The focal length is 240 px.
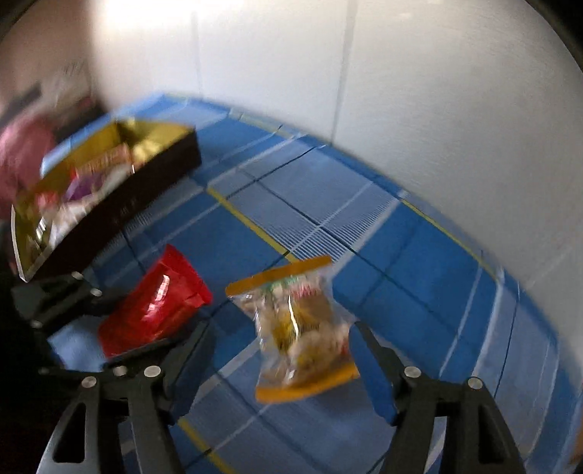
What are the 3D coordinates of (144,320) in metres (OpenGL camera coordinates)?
(-0.111, -0.061, -0.144)

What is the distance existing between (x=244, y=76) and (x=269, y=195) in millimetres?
314

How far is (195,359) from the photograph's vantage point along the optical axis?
2.97 inches

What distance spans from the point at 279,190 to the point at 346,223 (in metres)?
0.08

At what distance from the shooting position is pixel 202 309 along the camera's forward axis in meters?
0.17

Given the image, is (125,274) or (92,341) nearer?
(92,341)

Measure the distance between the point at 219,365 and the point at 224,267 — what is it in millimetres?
83

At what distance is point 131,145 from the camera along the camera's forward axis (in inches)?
13.78

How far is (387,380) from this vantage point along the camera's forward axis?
63mm

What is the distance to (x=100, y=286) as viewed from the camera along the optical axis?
17.1 centimetres

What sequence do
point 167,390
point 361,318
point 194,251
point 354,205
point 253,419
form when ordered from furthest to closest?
1. point 354,205
2. point 194,251
3. point 361,318
4. point 253,419
5. point 167,390

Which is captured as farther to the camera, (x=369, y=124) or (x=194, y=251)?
(x=369, y=124)

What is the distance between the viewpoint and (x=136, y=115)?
467 millimetres

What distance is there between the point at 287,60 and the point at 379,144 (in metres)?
0.20

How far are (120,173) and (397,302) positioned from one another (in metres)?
0.38

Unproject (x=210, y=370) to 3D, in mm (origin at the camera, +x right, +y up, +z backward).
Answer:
(-57, -94, -140)

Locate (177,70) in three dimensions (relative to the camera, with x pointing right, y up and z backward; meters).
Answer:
(-0.314, 0.488, -0.492)

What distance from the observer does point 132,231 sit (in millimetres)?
216

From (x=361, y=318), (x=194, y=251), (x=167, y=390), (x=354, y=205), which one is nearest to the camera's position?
(x=167, y=390)

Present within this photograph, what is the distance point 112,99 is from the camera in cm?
109.1

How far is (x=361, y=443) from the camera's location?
0.11 m

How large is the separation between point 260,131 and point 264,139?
0.101 feet

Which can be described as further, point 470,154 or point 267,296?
point 470,154
